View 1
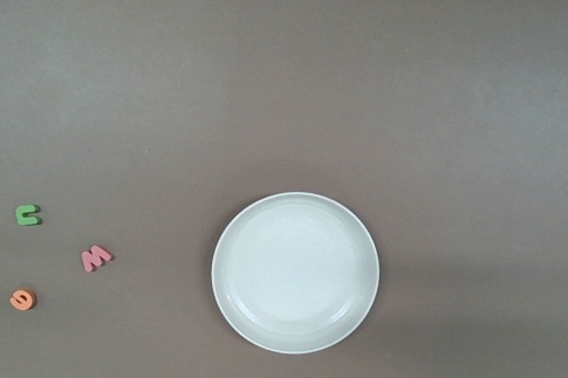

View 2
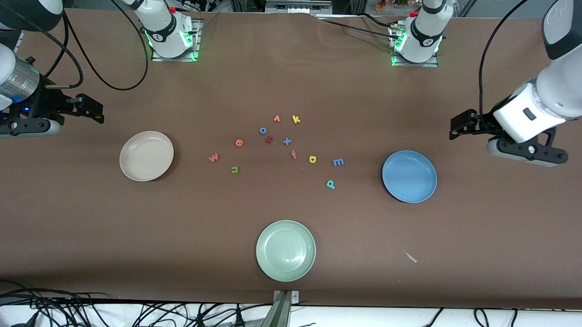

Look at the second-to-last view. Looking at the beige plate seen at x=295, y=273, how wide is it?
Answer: 20.0 centimetres
